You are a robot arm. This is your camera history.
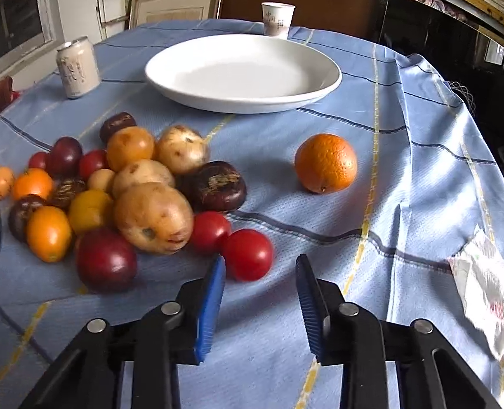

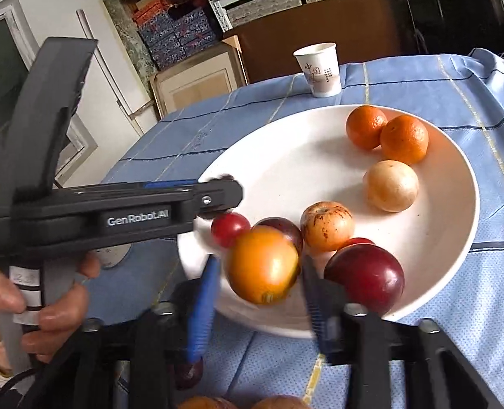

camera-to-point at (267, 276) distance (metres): 0.12
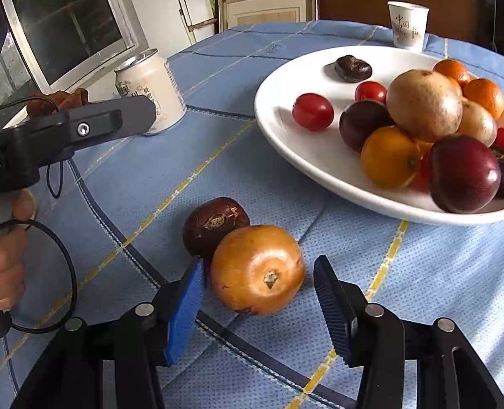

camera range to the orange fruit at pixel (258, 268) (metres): 0.11
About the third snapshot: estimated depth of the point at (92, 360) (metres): 0.06
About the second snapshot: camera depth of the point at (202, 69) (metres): 1.24
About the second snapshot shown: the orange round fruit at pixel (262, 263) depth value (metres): 0.12
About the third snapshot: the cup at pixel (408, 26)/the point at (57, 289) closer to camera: point at (57, 289)
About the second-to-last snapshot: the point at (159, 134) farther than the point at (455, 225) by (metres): 0.45
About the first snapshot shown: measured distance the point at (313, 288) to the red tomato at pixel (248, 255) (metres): 0.05
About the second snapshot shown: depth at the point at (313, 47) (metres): 0.38
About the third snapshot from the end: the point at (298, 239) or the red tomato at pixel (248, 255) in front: red tomato at pixel (248, 255)
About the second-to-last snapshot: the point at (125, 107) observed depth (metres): 1.35
